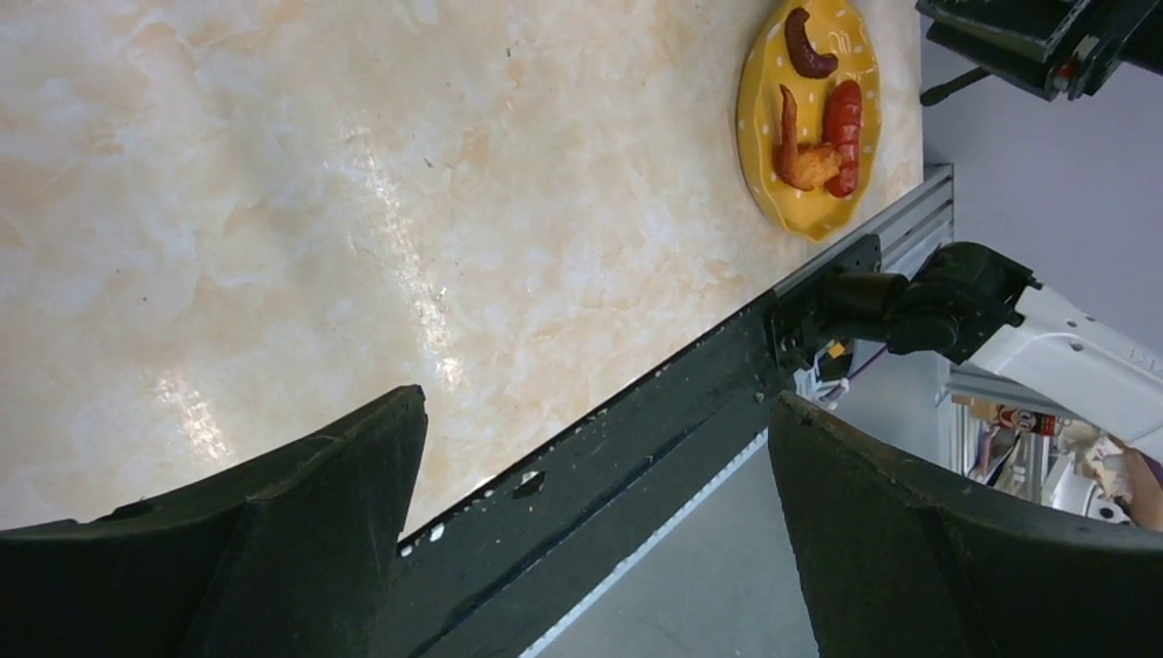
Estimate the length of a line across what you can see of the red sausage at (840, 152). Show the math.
Real size ≈ 9.3 cm
Opposite edges: (839, 196), (844, 81)
Size in pixels = sqrt((844 - 839)^2 + (196 - 81)^2) = 115 px
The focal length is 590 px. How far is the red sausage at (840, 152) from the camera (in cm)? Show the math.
Depth = focal length * real size / size in pixels = 590 * 9.3 / 115 = 47.7 cm
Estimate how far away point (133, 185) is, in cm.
21.8
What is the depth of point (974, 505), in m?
0.079
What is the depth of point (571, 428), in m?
0.382
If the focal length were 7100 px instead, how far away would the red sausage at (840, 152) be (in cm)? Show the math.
Depth = focal length * real size / size in pixels = 7100 * 9.3 / 115 = 574.2 cm
